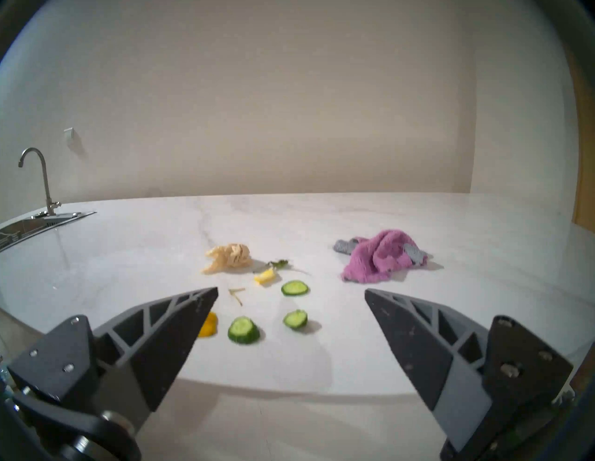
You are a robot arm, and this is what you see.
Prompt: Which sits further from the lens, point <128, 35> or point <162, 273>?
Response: point <128, 35>

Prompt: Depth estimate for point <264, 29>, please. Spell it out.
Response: eighty-seven centimetres

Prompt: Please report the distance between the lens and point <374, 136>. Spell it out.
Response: one hundred one centimetres

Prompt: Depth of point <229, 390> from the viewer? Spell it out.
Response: fifteen centimetres

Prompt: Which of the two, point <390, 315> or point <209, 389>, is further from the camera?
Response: point <209, 389>

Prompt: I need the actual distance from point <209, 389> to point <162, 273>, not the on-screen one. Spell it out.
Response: twenty-two centimetres

